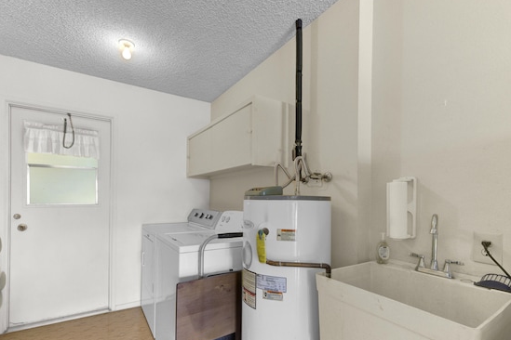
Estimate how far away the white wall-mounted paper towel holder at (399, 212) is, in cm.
120.2
